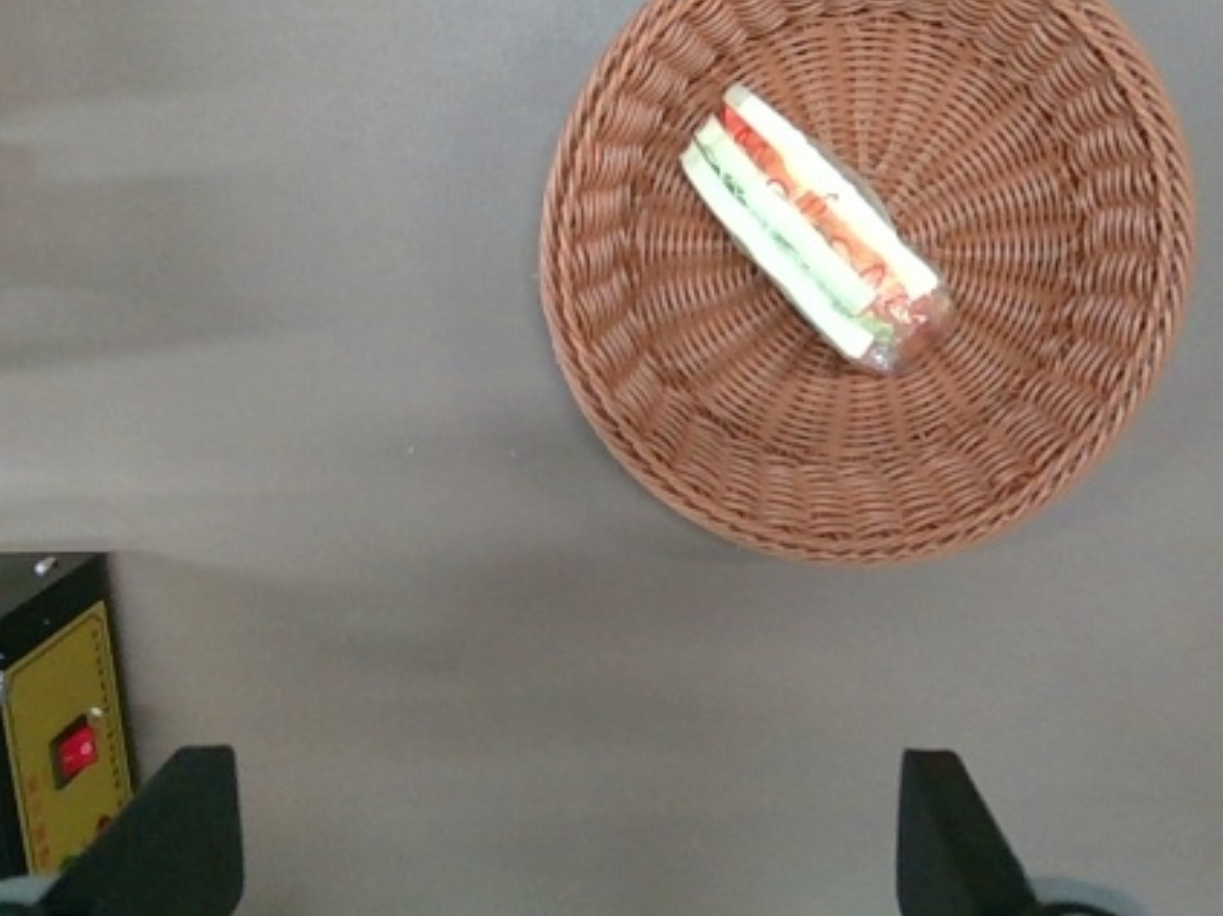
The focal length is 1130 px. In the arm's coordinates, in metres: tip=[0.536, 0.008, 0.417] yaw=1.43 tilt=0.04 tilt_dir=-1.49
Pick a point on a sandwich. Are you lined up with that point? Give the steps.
Sandwich: at (813, 229)
Where the gripper would land: (659, 372)
Error right in the image ≈ 0.067 m
Error up in the image ≈ 0.071 m
Image right, in the arm's axes = (cos(yaw), sin(yaw)) = (cos(1.43), sin(1.43)) = (0.140, 0.990)
Image up, in the arm's axes = (-sin(yaw), cos(yaw)) = (-0.990, 0.140)
Move = error right × image right + error up × image up = 0.067 × (0.140, 0.990) + 0.071 × (-0.990, 0.140) = (-0.061, 0.076) m
Goal = tip + move = (0.536, 0.008) + (-0.061, 0.076) = (0.475, 0.084) m
Length of the move = √((-0.061)² + 0.076²) = 0.097 m
Lined up (within 0.02 m)? 0.097 ≥ 0.02, so no
